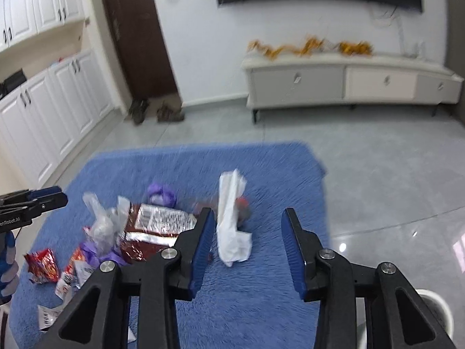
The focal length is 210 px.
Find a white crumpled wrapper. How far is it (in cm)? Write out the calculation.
Position in the image: (231, 228)
Opposite edges: (230, 171), (235, 262)
Apparent span = √((235 - 230)² + (262 - 171)²) = 91 px
True span ≈ 10.7 cm
Depth = focal length × true span / apparent span = 210 × 10.7 / 91 = 24.7 cm
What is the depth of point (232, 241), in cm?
22.9
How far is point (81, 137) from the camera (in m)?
1.694
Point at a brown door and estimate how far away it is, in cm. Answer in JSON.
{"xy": [137, 23], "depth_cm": 172.5}
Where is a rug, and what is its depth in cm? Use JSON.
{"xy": [243, 320], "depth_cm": 17.4}
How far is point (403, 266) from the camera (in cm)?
52.0
